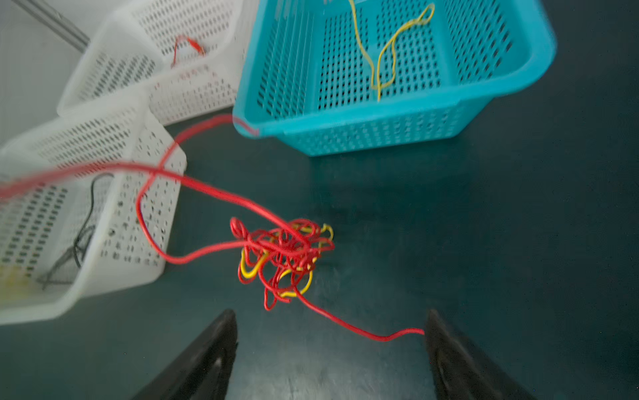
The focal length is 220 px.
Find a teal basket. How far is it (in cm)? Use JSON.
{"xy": [482, 50], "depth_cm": 21.8}
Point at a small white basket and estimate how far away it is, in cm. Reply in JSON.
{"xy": [111, 129], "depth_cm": 34.9}
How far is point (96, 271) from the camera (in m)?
0.222
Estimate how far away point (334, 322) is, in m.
0.225
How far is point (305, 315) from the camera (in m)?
0.236
